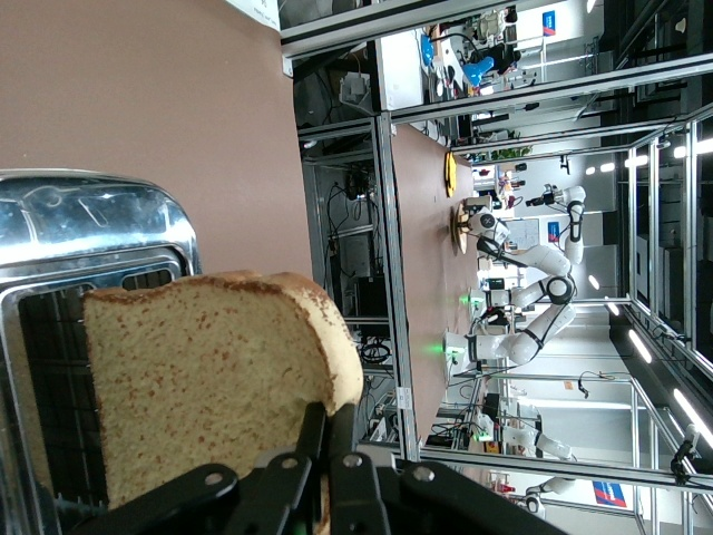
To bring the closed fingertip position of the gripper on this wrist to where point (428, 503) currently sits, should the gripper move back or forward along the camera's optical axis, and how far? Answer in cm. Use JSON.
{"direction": "back", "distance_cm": 6.3}

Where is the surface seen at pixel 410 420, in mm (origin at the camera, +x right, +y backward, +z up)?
(179, -1504, -529)

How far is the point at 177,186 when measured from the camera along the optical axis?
0.510 metres

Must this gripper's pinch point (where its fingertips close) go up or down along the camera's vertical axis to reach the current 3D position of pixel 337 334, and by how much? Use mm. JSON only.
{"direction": "up", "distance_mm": 36}

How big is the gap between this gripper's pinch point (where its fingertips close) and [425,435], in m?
1.592

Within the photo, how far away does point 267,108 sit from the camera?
0.699 m

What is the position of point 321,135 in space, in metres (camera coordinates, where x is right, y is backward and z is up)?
(-0.132, -1.504, 0.467)

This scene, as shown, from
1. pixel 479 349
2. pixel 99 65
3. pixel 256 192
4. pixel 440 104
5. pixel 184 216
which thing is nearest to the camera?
pixel 184 216

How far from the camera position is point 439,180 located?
211.4 cm

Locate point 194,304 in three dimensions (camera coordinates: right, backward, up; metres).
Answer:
(-0.067, -0.174, -0.014)

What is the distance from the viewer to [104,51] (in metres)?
0.425

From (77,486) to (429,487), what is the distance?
0.218 m

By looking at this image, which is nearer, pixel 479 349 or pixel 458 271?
pixel 479 349

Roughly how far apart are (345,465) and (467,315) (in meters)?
2.757

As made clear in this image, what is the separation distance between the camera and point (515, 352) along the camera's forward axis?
2006 millimetres

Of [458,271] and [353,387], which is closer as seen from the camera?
[353,387]

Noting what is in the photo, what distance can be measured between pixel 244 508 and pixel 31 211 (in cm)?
17.2

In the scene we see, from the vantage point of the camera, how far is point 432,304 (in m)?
1.851

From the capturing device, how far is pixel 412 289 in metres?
1.566

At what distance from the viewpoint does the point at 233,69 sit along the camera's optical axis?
24.39 inches

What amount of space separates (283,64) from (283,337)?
715 millimetres

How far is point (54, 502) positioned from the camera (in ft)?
0.636

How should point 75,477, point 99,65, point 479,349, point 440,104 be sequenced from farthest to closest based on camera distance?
point 479,349
point 440,104
point 99,65
point 75,477

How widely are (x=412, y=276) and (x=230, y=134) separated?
3.487ft

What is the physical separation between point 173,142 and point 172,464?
423 mm

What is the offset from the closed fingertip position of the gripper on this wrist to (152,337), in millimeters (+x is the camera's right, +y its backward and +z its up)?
(-77, -18, 31)

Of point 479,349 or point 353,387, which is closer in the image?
point 353,387
